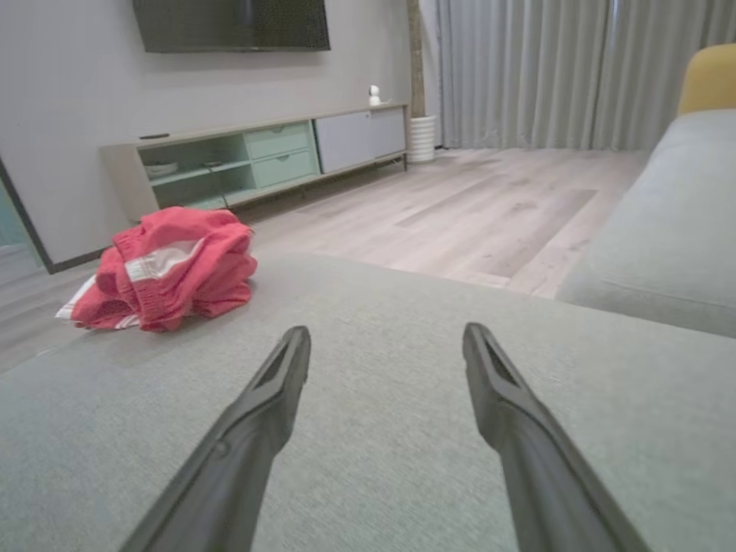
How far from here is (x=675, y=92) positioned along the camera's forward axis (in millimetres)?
2698

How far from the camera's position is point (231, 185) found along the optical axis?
2145mm

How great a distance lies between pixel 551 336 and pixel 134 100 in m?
2.27

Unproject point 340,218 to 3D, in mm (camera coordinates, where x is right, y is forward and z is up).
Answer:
(-148, 2058, 302)

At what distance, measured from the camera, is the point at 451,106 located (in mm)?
3794

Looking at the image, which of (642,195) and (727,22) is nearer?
(642,195)

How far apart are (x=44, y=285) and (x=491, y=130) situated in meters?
3.54

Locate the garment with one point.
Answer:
[170,268]

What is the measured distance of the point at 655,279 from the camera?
17.18 inches

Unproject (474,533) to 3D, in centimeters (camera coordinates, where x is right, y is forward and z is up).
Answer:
(5.0, 16.3, -11.9)

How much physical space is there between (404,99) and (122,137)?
2247 mm

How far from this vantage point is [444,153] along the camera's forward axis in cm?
367.9

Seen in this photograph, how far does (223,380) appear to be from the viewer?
0.30 meters

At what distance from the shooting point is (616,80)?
2.90 metres

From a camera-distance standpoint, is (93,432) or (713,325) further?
(713,325)

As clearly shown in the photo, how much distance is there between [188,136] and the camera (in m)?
1.84

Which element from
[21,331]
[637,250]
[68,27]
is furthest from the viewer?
[68,27]

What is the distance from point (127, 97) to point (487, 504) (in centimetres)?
233.6
